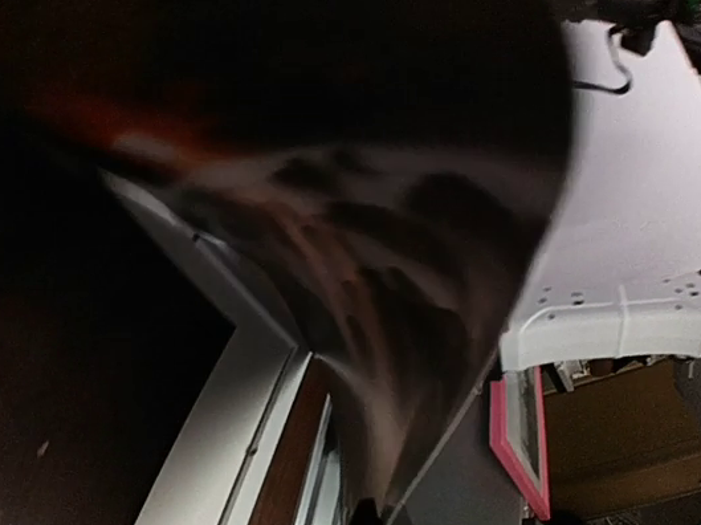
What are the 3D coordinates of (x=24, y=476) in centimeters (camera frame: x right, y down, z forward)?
(-16.5, 10.3, 16.4)

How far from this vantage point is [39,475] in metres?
0.171

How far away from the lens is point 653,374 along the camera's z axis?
2.087 meters

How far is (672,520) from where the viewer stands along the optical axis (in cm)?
239.6

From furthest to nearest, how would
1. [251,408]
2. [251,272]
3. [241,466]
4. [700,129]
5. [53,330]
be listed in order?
[700,129]
[251,272]
[251,408]
[241,466]
[53,330]

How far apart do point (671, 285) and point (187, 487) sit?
1.287 feet

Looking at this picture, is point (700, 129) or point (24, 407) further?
point (700, 129)

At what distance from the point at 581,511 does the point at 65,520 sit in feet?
10.102

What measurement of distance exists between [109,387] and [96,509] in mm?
71

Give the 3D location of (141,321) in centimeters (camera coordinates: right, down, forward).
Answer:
(-13.4, 3.6, 26.2)

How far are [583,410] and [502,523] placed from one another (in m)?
2.082

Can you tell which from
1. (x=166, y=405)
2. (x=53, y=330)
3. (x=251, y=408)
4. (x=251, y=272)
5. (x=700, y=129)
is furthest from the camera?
(x=700, y=129)

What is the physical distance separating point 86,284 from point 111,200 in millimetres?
65

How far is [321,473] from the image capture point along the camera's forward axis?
0.335 meters

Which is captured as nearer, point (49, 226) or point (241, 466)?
point (49, 226)

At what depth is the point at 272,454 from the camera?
30.0cm

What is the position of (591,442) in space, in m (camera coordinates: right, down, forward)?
(1.372, 1.016, 2.140)

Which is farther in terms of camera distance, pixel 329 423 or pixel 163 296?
pixel 329 423

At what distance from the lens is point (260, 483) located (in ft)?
0.917

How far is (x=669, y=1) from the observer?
0.558 ft

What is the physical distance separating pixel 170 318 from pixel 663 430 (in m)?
2.618

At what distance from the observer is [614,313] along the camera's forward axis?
0.993ft

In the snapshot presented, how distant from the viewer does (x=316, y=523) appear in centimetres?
30.8
